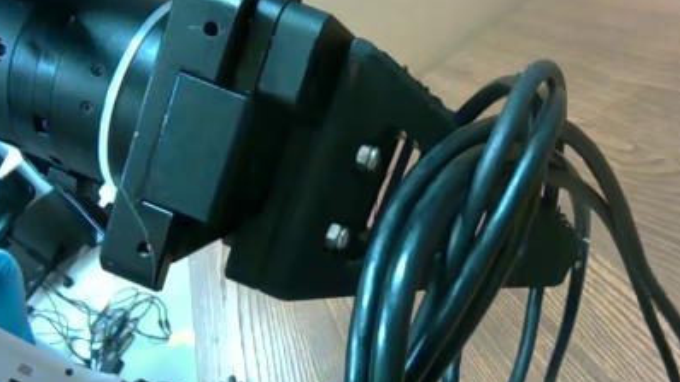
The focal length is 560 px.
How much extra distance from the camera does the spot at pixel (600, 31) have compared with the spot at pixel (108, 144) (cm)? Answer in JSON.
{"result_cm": 62.1}
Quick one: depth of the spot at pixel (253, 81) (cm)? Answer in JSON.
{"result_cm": 11.0}
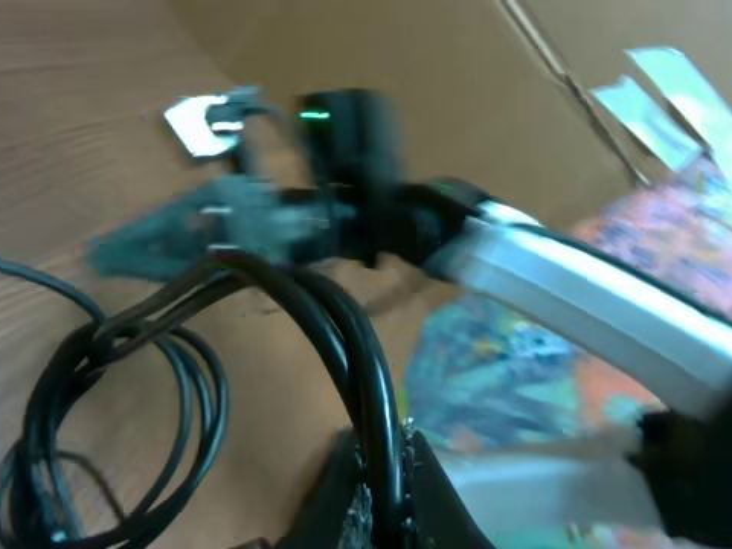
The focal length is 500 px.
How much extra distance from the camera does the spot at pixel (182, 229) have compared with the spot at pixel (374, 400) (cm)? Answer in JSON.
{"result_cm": 20.5}
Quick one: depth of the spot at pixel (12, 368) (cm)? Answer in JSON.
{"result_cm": 42.4}
